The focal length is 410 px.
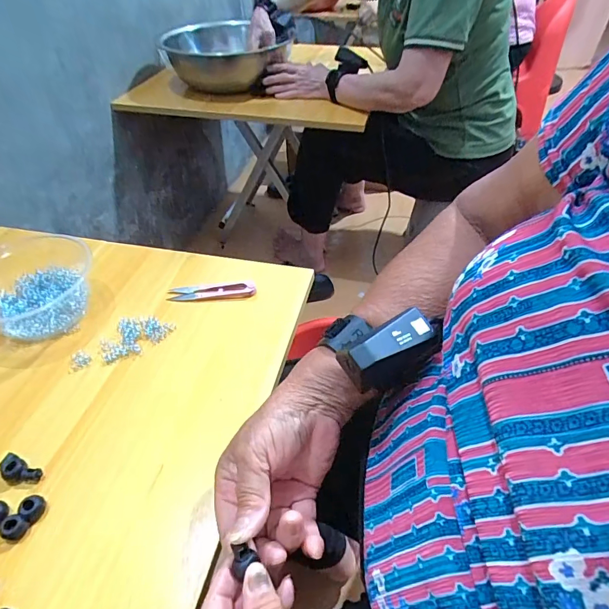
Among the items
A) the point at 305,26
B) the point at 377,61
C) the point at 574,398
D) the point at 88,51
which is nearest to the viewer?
the point at 574,398

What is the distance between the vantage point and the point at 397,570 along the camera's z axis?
236 mm

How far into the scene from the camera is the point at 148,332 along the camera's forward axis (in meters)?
0.44

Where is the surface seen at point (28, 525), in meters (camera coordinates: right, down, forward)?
(-0.208, 0.167, 0.308)

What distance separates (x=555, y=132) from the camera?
0.24 m

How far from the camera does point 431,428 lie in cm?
25.3

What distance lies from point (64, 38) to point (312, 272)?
0.69 meters

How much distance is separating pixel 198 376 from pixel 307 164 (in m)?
1.02

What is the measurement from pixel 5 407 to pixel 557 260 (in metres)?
0.46

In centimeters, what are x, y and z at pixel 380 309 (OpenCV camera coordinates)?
(6.0, 0.4, 32.2)

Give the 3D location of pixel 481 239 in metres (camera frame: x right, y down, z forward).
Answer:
(0.140, -0.052, 0.323)

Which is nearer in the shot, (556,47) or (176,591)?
(176,591)

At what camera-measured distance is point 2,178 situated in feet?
2.25

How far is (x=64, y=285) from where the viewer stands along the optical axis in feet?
1.54

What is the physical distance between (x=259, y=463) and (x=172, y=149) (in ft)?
4.11

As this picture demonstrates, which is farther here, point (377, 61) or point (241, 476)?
point (377, 61)

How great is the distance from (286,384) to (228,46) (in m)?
1.02

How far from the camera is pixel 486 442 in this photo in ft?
0.65

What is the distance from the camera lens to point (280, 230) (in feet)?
4.45

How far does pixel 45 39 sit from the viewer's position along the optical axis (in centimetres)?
72.8

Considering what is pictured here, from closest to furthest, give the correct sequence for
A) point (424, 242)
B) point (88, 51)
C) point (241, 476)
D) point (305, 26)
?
point (241, 476) < point (424, 242) < point (88, 51) < point (305, 26)

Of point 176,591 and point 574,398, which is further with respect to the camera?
point 176,591

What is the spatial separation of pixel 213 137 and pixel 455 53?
0.85 m
